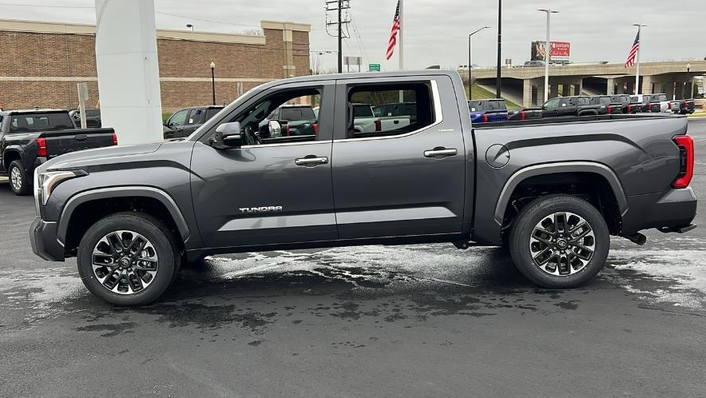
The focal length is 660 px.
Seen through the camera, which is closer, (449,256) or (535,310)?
(535,310)

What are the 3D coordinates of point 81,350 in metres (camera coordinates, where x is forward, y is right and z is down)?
(4.93, -2.00, 1.11)

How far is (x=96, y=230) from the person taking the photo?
5822 millimetres

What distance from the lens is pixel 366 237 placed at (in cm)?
595

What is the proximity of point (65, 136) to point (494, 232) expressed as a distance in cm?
1012

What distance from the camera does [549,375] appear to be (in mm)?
4213

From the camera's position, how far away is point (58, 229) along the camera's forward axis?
583 cm

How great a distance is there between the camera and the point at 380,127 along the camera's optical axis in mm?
6152

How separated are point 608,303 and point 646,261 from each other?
5.58 feet

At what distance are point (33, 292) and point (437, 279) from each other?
3953 millimetres

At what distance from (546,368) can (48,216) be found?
433 centimetres

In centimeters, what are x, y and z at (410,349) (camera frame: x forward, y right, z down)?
(473, 41, 108)

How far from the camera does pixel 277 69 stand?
213ft

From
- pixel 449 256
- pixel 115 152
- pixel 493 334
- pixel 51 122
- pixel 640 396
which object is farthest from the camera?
pixel 51 122

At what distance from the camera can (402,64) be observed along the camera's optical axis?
35161mm

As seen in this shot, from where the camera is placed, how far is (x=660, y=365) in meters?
4.32

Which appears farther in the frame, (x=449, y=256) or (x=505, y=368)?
(x=449, y=256)

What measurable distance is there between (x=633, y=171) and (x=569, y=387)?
103 inches

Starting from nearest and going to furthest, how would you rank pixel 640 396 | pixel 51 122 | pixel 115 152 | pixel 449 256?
pixel 640 396, pixel 115 152, pixel 449 256, pixel 51 122

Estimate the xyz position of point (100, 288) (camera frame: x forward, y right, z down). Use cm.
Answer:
(588, -222, 78)

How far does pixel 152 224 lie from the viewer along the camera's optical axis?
5841 millimetres

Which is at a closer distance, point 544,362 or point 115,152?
point 544,362

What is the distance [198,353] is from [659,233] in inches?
249
